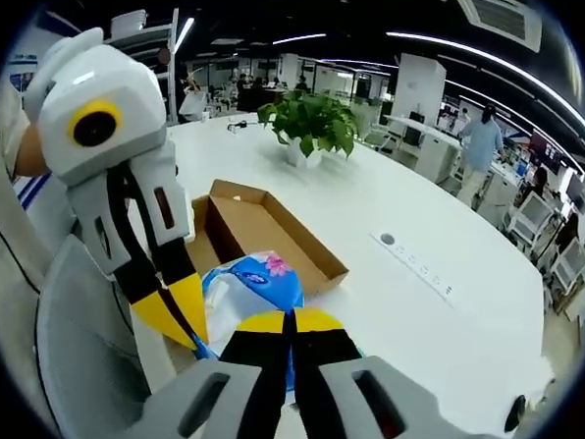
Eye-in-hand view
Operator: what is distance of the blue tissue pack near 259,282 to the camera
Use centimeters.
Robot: 14.7
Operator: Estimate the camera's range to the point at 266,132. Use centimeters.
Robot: 116.6
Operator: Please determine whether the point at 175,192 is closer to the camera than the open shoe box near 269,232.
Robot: yes
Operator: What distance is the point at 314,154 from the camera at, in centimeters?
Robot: 75.5
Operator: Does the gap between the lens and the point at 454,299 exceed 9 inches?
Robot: yes
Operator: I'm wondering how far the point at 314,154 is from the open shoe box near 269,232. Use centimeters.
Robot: 44.5
